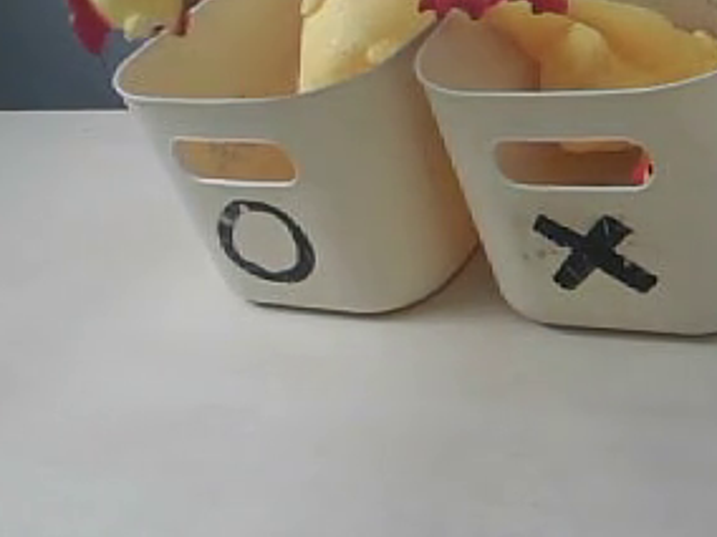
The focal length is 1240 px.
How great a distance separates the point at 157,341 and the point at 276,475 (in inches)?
6.60

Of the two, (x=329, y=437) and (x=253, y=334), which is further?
(x=253, y=334)

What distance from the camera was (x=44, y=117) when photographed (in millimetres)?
1106

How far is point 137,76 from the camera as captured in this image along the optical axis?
0.702 meters

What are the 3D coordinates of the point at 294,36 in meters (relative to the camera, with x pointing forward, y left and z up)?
(0.816, 0.040, 0.149)

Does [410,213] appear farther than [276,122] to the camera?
Yes

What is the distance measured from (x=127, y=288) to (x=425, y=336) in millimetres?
231

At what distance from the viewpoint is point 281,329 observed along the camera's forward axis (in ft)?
2.342

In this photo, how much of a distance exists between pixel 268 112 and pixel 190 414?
0.566ft

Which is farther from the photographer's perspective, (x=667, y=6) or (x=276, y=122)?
(x=667, y=6)

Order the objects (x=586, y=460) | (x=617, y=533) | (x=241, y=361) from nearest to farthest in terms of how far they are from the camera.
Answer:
(x=617, y=533), (x=586, y=460), (x=241, y=361)

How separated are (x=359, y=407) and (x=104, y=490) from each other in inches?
5.23

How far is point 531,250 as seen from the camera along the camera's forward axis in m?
0.598

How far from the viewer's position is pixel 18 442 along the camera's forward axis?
0.701 m

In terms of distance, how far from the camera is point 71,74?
151.4cm

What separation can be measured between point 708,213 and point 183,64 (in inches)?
13.09

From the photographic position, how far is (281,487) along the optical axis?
1.962ft

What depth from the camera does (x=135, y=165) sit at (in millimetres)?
965

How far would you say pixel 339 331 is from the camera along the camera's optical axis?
693 mm

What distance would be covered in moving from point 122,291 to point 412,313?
0.215m

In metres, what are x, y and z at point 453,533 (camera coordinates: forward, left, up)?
(0.535, -0.041, -0.115)

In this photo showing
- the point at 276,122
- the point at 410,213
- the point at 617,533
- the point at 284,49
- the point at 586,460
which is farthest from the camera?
the point at 284,49

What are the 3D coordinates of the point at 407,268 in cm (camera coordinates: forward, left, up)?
(66.5, -2.6, 0.0)
